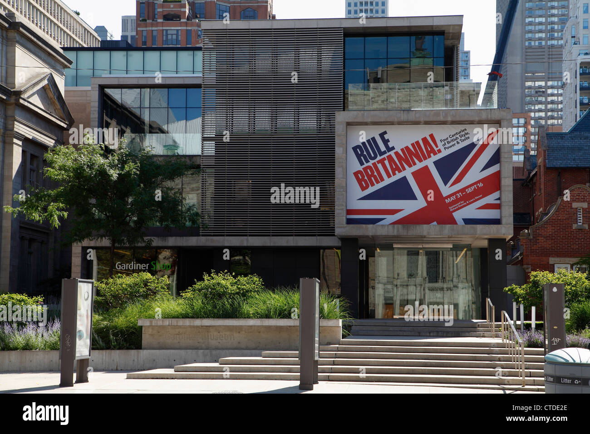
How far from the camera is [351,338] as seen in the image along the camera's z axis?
20.1 metres

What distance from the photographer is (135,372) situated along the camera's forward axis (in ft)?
60.1

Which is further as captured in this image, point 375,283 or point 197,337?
point 375,283

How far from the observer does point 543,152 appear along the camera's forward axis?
40031mm

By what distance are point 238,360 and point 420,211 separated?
1106cm

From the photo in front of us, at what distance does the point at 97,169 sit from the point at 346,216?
11.0 m

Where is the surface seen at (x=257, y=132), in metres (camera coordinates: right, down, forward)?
(-1.85, -4.13, 31.72)

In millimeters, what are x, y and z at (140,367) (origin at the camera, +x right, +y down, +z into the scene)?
(-4736, 4624, 19906)

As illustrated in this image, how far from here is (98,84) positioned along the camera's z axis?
36688 millimetres

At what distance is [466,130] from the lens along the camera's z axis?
26.2 m

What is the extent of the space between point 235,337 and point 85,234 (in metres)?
12.2

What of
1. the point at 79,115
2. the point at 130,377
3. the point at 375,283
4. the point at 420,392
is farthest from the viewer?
the point at 79,115

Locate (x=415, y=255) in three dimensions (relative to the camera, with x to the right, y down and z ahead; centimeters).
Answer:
(520, 167, 2794)

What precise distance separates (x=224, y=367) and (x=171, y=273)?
1743 centimetres

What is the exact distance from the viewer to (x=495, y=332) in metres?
22.0

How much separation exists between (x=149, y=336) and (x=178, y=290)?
1433 cm

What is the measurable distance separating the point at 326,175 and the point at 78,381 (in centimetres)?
1784

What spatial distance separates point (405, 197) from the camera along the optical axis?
2611 cm

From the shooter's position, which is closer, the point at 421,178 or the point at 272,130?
the point at 421,178

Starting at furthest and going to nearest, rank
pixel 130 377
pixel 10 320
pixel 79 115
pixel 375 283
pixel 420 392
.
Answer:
pixel 79 115 → pixel 375 283 → pixel 10 320 → pixel 130 377 → pixel 420 392

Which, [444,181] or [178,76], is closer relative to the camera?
[444,181]

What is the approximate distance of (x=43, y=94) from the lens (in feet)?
136

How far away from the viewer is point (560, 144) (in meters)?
39.8
